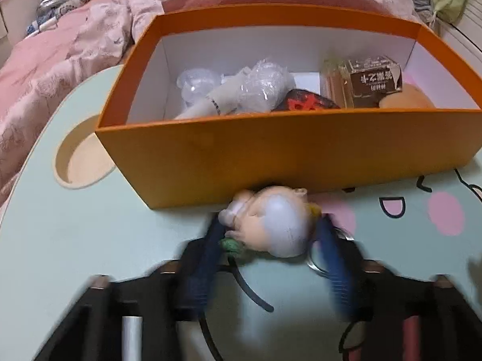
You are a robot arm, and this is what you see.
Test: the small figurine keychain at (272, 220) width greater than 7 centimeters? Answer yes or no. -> No.
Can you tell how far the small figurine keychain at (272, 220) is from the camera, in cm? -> 9.8 centimeters.
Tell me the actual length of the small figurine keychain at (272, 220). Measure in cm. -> 4.2 centimeters.
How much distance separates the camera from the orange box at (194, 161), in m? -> 0.101 meters.
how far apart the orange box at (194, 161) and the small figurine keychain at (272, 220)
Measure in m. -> 0.041 meters.
